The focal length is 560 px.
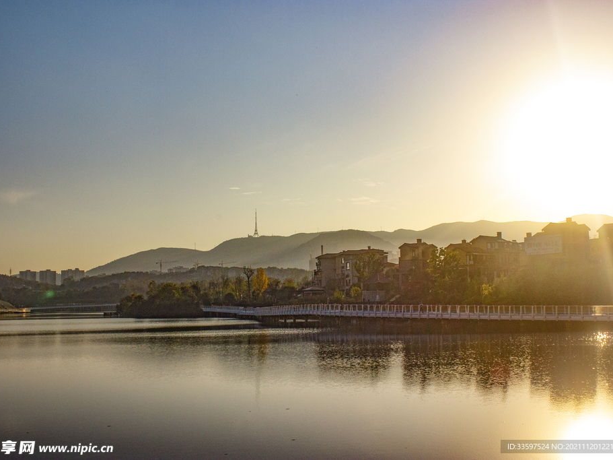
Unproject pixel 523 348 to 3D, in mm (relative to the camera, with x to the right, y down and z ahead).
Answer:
(19250, 10533, 49282)

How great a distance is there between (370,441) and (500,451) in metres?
5.28

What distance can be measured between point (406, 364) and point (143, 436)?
24.1 meters

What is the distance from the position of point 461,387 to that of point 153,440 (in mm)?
18496

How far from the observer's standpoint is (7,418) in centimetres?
2899

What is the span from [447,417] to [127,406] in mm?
17310

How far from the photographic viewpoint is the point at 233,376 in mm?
39837

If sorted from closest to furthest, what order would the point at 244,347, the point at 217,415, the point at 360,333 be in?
the point at 217,415 < the point at 244,347 < the point at 360,333

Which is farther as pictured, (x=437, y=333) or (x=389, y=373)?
(x=437, y=333)

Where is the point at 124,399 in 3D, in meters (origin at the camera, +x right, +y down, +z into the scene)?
(-10.76, 9.98, 33.15)

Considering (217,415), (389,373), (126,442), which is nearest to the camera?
(126,442)

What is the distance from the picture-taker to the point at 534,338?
5647 cm

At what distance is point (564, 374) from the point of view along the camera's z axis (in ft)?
120

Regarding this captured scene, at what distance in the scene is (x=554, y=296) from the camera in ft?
232

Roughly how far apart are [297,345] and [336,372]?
73.9 feet

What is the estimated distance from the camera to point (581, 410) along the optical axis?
27559 mm

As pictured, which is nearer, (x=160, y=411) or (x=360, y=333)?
(x=160, y=411)

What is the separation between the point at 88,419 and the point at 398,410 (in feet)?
51.7

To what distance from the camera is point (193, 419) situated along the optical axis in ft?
91.1

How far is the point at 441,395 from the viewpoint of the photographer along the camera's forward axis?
31.8 m

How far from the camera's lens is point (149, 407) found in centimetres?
3074

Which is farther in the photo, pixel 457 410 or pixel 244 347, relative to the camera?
pixel 244 347

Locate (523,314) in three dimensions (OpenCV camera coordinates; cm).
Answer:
(2511, 984, 6428)
